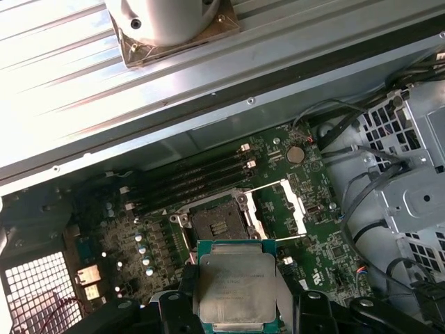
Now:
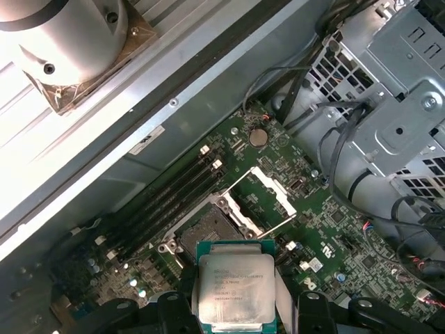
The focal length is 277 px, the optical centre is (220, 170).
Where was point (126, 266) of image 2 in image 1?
[135, 221]
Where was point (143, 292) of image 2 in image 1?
[143, 250]
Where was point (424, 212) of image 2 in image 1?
[416, 279]
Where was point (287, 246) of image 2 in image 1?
[284, 259]
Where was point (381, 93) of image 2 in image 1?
[423, 159]
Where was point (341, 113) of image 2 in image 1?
[377, 162]
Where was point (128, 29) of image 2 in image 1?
[216, 15]
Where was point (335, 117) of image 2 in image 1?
[370, 163]
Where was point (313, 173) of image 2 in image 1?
[331, 205]
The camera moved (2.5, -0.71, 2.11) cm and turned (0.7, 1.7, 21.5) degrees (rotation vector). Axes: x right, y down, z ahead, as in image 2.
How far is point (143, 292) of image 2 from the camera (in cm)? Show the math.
Match in image 1: (143, 250)
Lens distortion: small
With the camera's turn undone = (143, 250) rotated by (-0.7, -1.7, -21.5) degrees = (170, 279)
Parallax in x = 170 − 143 = 27 px
Pixels from centre = 170 − 220 = -50 px
Depth = (focal length × move right − pixels from centre × move ahead) / parallax = (277 × 2.5 − (-50) × 2.11) / 27 = (692.5 − (-105.5)) / 27 = 798 / 27 = 29.6 cm
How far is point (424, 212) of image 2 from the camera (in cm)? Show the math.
Match in image 1: (416, 279)
Lens distortion: small
With the camera's turn undone = (416, 279) rotated by (-0.7, -1.7, -21.5) degrees = (431, 204)
Parallax in y = 204 − 212 = -8 px, too small to triangulate
Estimated depth ≈ 31.3 cm
